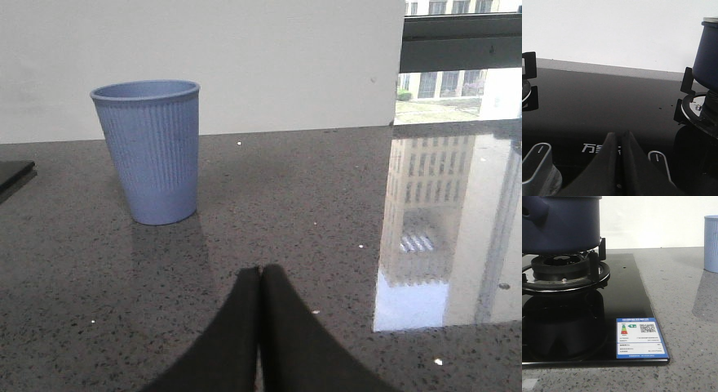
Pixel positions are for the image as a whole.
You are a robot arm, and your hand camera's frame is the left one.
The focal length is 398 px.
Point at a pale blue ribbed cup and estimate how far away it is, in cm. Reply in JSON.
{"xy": [151, 150], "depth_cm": 29.4}
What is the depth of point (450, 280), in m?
0.254
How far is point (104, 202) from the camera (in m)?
0.376
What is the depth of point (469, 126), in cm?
55.6
